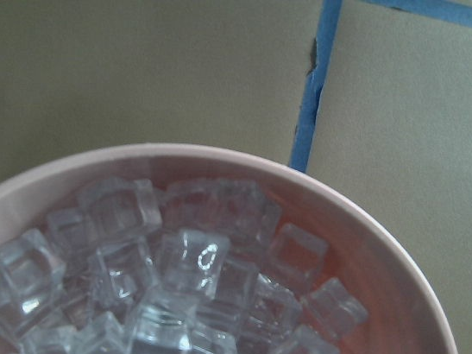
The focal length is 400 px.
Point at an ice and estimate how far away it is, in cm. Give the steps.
Pixel: (336, 311)
Endpoints: (319, 288), (349, 332)
Size in the image = sqrt((349 - 319)^2 + (332 - 288)^2) = 53 px
Actual size: about 2.3 cm
Distance = focal length * actual size / size in the image = 400 * 2.3 / 53 = 17.4 cm
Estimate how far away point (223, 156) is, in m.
0.117
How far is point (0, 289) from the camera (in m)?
0.161
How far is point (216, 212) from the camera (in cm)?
15.7
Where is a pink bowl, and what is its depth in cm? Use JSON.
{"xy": [405, 347], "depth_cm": 15.6}
